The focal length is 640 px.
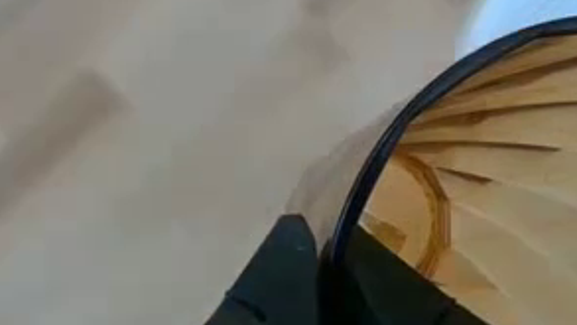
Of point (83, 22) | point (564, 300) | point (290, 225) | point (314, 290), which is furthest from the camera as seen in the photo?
point (83, 22)

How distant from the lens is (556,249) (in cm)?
14.1

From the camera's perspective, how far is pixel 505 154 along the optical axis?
0.142 m

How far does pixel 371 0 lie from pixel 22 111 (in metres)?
0.177

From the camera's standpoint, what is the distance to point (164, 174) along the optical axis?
1.018 feet

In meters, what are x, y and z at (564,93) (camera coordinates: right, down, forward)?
(0.057, -0.014, 0.133)

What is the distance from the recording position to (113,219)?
0.311 metres

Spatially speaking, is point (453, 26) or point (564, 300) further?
point (453, 26)

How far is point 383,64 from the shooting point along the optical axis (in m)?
0.312

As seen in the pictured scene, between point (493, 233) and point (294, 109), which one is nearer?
point (493, 233)

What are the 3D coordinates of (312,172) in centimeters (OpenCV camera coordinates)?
(1.1, 0.5, 31.2)

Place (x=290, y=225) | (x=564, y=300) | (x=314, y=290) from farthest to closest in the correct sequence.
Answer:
(x=564, y=300)
(x=290, y=225)
(x=314, y=290)

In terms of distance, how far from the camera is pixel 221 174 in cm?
31.2

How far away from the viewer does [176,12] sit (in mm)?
304

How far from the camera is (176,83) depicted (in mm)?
307

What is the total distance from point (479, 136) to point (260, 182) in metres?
0.181

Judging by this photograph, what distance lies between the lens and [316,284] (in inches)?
3.19

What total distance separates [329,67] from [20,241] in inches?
6.81

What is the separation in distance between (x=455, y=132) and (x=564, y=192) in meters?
0.026

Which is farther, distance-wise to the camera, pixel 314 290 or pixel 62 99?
pixel 62 99

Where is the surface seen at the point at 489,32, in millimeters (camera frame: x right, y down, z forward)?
(98, -64, 311)

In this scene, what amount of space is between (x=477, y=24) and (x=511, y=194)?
18.8 cm
